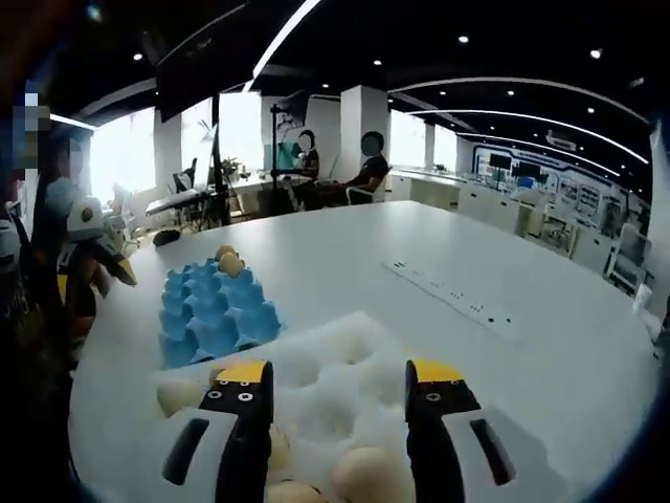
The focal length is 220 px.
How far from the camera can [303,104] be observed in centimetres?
141.8

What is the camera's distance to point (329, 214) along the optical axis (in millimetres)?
768

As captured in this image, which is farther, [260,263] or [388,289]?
[260,263]

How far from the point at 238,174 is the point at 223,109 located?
210.5cm

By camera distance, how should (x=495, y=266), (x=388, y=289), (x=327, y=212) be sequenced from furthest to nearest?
(x=327, y=212) > (x=495, y=266) > (x=388, y=289)

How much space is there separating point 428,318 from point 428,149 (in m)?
6.927

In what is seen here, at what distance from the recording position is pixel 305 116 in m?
1.456

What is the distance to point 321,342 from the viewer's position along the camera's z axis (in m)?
0.199

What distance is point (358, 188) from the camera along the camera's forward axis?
2004 millimetres

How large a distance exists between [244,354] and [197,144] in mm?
5008

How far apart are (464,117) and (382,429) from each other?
7104 millimetres

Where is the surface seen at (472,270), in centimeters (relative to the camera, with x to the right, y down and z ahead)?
(27.4, 2.2, 39.3)

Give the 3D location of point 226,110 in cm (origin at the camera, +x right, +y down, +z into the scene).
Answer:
(-227.4, -303.9, 330.0)

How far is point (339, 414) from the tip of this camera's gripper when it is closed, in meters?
0.056

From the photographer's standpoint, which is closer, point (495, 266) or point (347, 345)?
point (347, 345)

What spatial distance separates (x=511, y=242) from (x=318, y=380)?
0.723m

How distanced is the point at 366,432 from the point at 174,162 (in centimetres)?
510.8

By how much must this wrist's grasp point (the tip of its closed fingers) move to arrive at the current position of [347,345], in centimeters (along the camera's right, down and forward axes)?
(-0.4, 2.4, 6.8)

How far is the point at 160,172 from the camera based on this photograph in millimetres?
3161

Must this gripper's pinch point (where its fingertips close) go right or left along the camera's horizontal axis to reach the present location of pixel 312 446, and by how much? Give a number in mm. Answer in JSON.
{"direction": "left", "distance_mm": 29}

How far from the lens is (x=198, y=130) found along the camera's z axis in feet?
10.951

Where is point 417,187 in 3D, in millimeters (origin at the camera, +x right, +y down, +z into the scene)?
(1166, -1087, 3015)

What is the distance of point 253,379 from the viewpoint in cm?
8.3

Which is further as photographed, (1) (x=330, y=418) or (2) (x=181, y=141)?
(2) (x=181, y=141)

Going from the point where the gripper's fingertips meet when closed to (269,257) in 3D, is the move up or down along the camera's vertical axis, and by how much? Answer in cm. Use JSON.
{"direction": "up", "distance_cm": 6.1}

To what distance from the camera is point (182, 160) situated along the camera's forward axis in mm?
3386

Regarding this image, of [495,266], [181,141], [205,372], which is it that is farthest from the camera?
[181,141]
